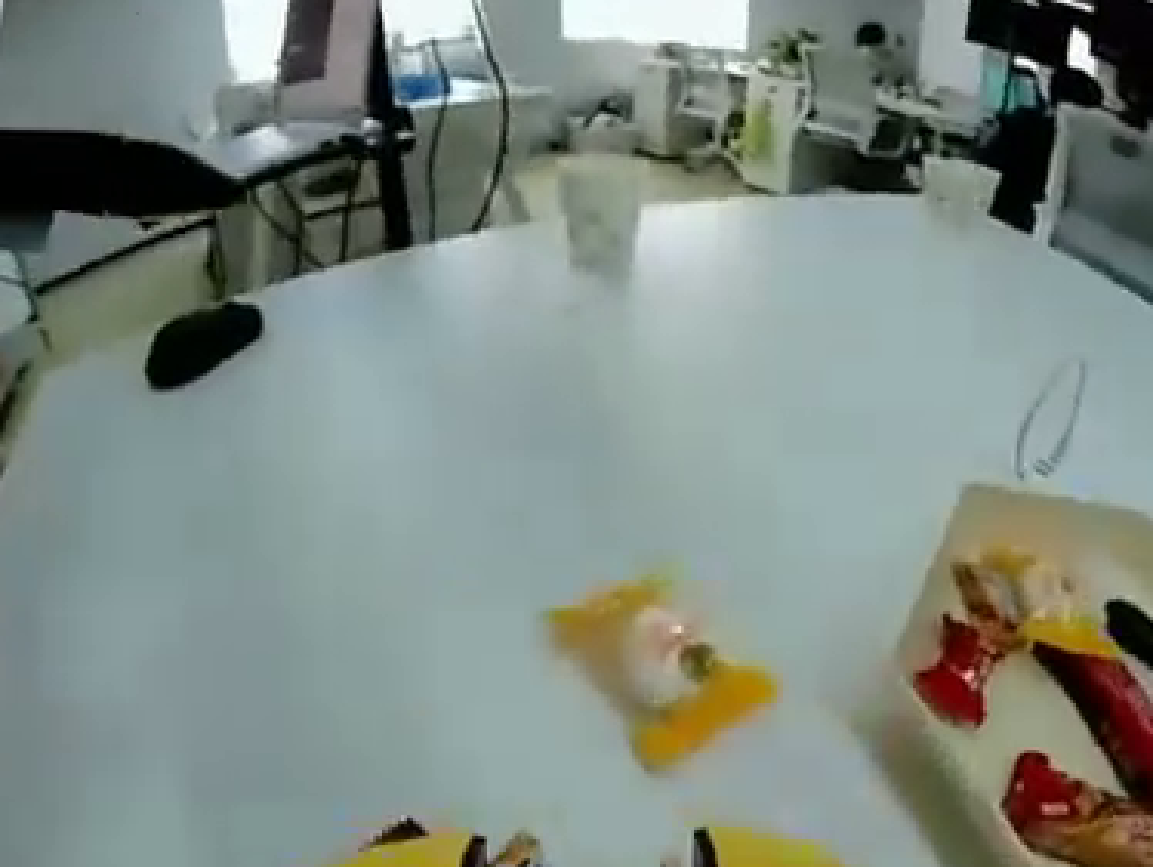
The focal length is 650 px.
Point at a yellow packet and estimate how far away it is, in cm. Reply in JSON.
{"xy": [652, 661], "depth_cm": 20.4}
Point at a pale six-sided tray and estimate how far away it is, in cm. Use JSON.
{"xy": [1117, 553], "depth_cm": 23.8}
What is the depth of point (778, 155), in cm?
311.1
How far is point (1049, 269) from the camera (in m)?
0.601
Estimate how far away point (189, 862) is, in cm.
16.1
